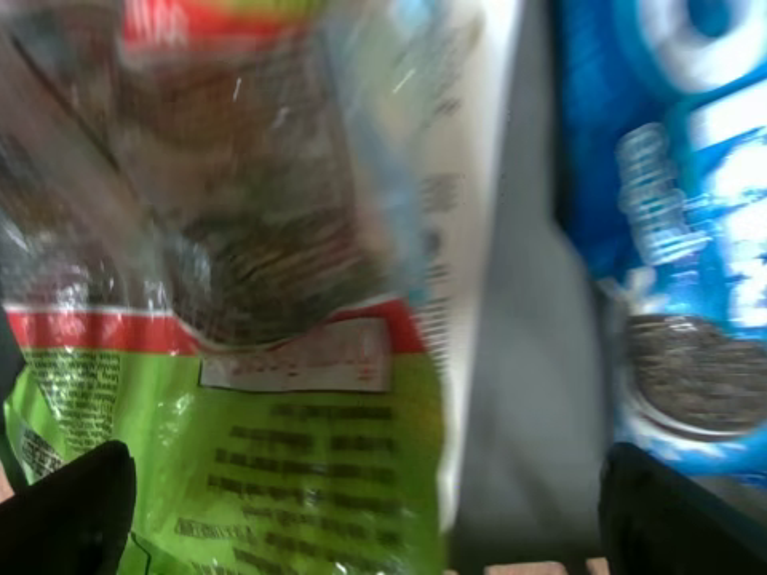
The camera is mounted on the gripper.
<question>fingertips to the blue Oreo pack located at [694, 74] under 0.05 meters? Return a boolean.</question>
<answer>False</answer>
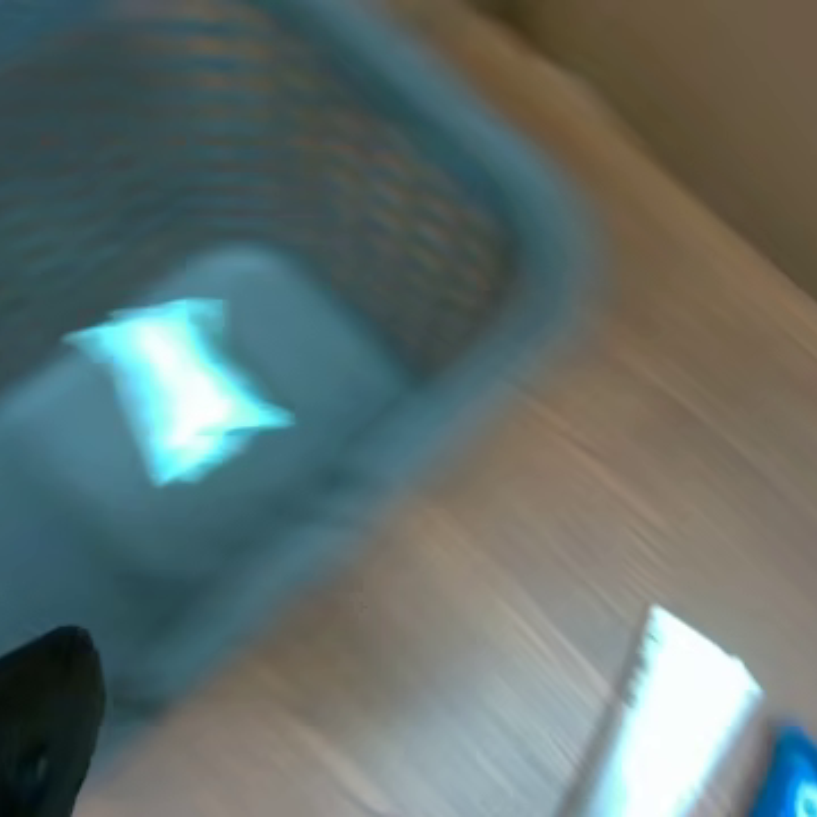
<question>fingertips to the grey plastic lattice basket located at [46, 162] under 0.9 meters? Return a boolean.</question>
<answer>True</answer>
